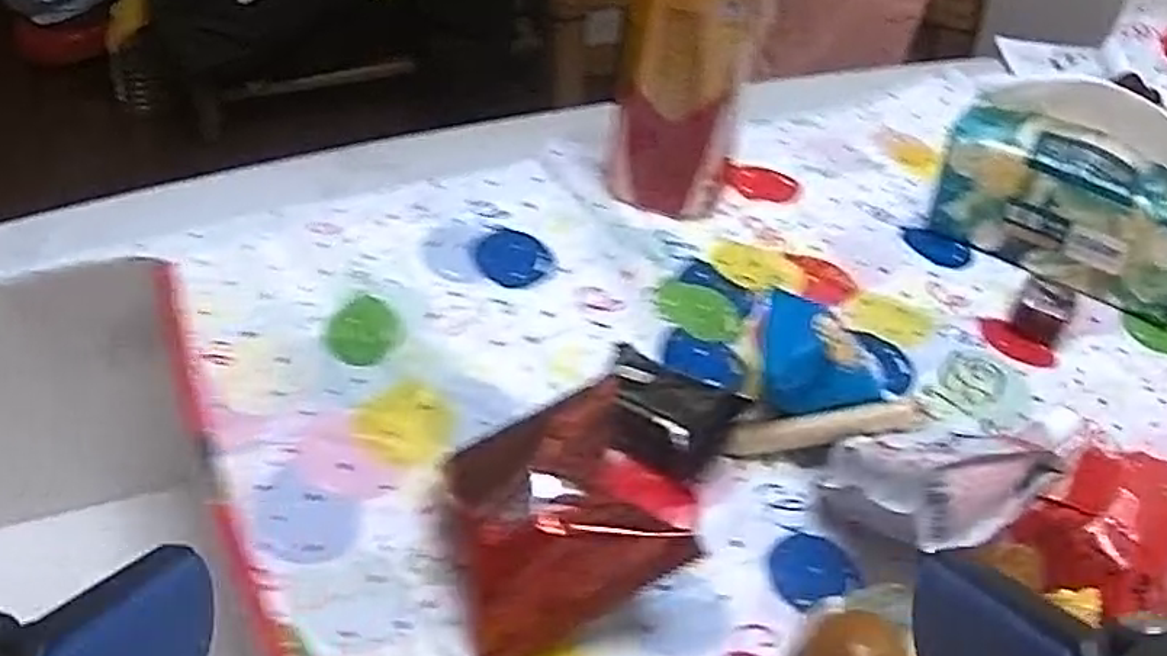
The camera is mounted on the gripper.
**Would the orange-red bag at (x=1124, y=537) be cut away before the middle if you cropped the photo bit by bit from its left side?**
no

**A scanner reads this picture one horizontal line at a time, beginning with the top line. Which of the juice bottle at (x=688, y=44) or the shiny red packet at (x=558, y=552) does it reach first?**
the juice bottle

**Would tapping the orange-red bag at (x=1124, y=537) from the left move it closer to the middle of the image?**
no

**Which direction should the shiny red packet at (x=558, y=552) be pushed, toward the camera or away from the camera, so it ends up the same distance from the lens as the juice bottle at (x=688, y=44)?**
away from the camera

